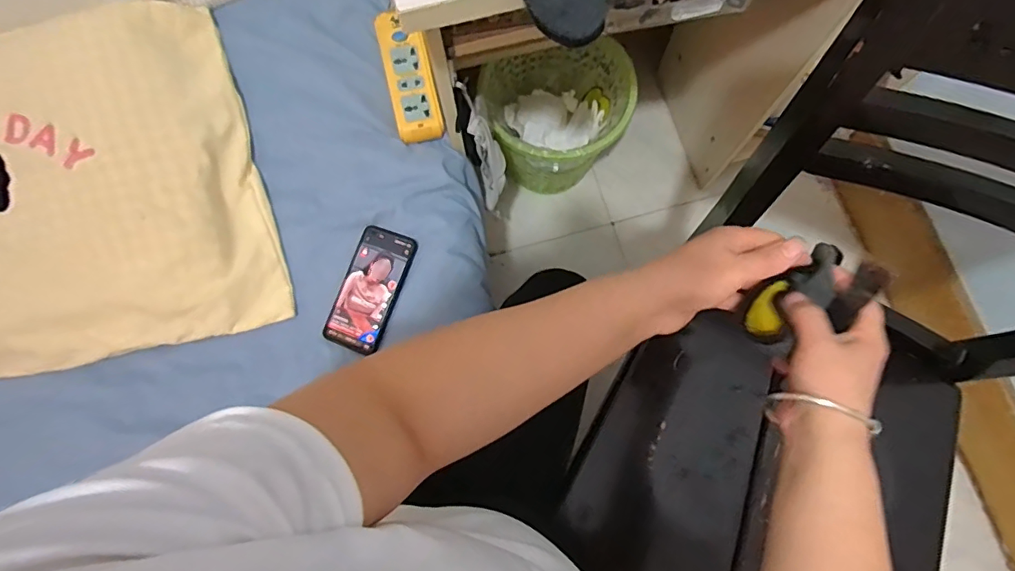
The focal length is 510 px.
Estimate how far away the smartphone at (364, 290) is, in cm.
62.8
